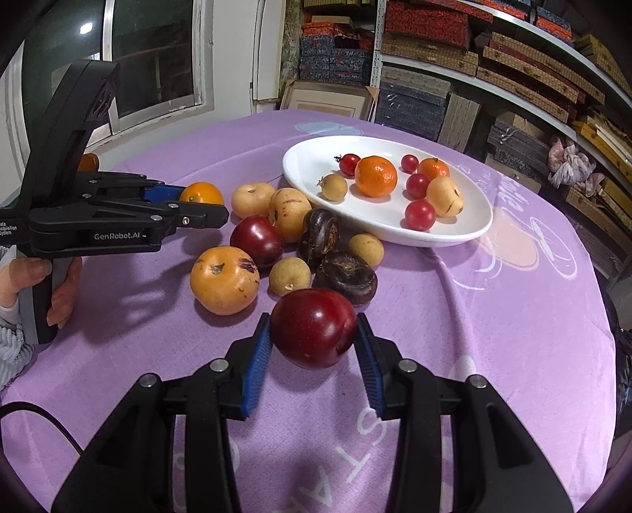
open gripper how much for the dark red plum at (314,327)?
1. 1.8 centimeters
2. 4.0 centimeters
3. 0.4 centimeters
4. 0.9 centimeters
2
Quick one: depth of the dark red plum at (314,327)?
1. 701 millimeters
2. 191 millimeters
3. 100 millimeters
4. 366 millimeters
3
